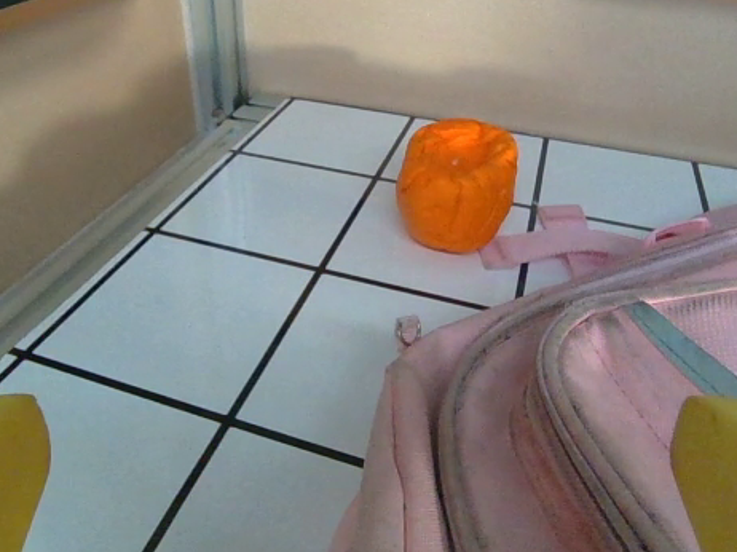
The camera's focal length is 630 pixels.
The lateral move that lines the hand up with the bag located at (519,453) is 4.8 centimetres to the right.
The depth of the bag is 18.3 centimetres.
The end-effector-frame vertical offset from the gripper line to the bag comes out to 7.6 centimetres down.
